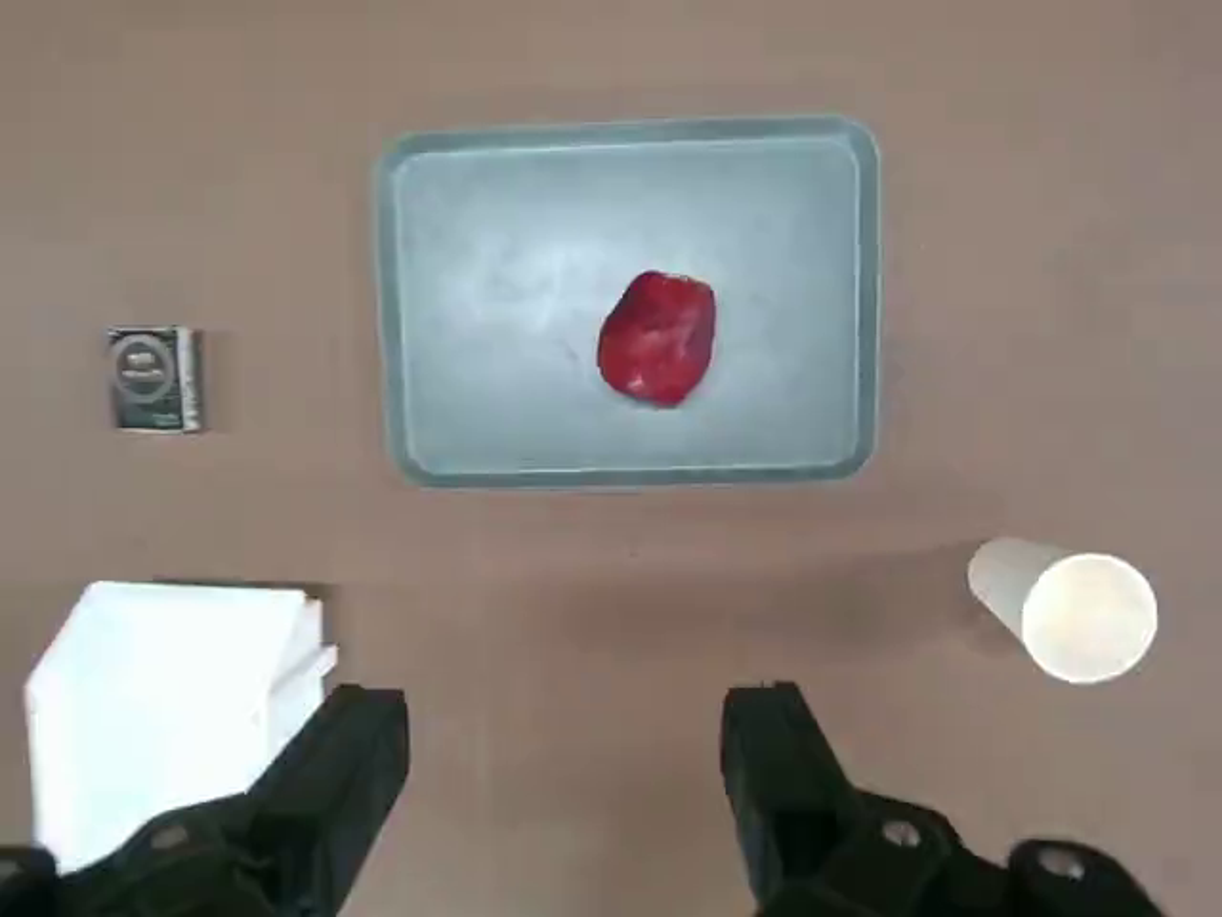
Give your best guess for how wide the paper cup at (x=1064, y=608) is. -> Approximately 7.3 cm
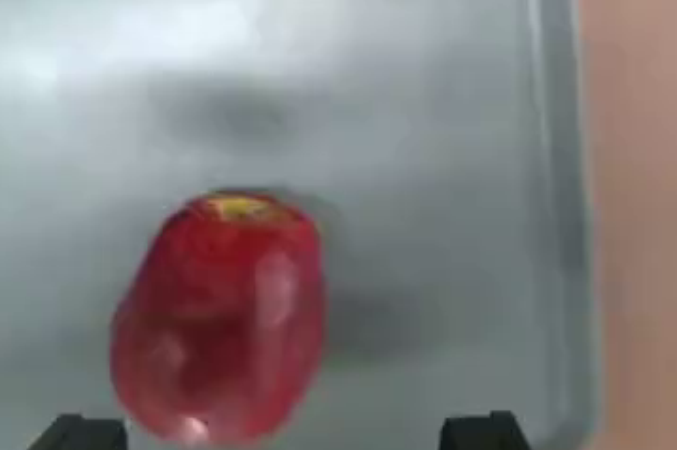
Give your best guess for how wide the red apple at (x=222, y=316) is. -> Approximately 7.1 cm
